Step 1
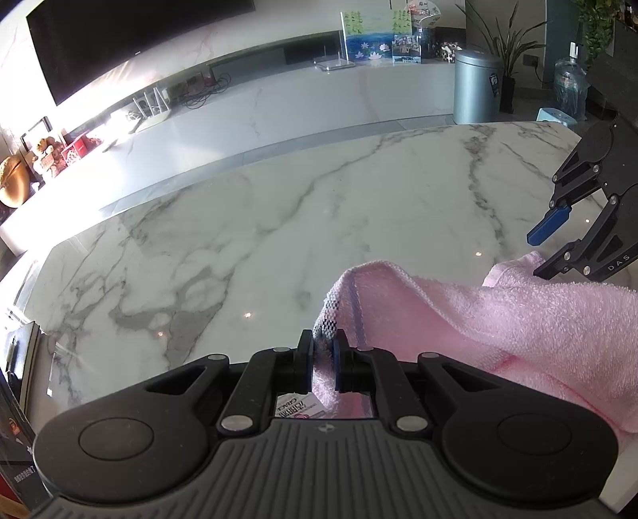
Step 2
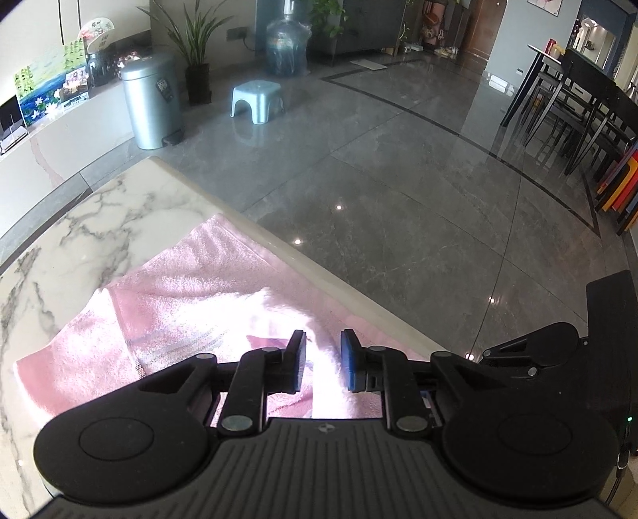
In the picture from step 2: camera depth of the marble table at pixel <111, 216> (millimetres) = 317
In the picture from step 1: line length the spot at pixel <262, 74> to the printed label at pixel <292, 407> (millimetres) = 1633
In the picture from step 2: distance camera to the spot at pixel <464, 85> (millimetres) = 2397
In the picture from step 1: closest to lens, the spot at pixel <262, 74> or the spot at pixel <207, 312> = spot at pixel <207, 312>
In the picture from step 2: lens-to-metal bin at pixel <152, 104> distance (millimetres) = 932
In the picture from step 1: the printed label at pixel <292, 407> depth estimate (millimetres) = 201
